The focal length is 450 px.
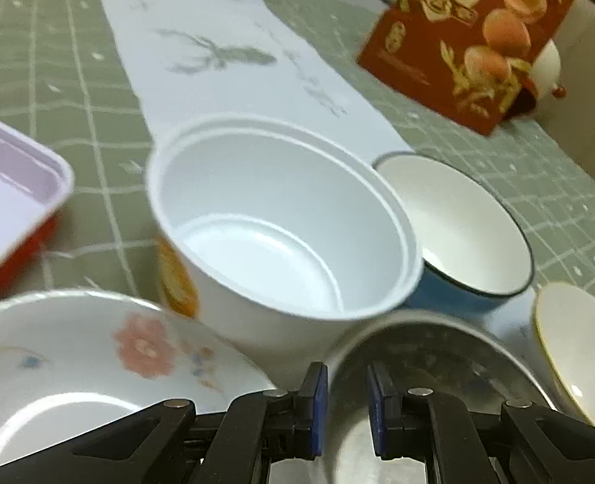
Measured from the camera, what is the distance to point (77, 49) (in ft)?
1.349

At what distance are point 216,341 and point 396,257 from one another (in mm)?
108

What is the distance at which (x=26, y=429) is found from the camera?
0.163 metres

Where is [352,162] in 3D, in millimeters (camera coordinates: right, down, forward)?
(34, -50, 281)

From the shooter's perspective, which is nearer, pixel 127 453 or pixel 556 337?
pixel 127 453

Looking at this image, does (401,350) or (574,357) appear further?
(574,357)

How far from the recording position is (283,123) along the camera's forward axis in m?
0.275

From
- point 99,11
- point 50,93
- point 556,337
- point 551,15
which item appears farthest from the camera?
point 551,15

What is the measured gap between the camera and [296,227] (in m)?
0.310

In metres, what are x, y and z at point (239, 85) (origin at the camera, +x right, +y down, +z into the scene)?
(-0.065, -0.170, 0.471)

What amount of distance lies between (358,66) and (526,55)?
10.85 inches

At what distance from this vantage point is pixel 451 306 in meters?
0.271

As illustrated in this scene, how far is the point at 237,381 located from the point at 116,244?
0.392ft

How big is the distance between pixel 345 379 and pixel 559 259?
38.9 centimetres

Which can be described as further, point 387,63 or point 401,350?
point 387,63

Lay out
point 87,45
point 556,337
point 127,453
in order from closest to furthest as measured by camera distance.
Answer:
point 127,453 → point 556,337 → point 87,45

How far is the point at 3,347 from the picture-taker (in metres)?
0.168

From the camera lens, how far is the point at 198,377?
0.671 feet

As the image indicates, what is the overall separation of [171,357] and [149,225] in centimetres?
10.8

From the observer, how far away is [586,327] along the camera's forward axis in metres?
0.311

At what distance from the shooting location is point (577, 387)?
1.026ft

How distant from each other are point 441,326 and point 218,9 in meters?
0.608

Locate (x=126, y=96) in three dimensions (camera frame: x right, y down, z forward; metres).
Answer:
(-0.158, -0.133, 0.377)
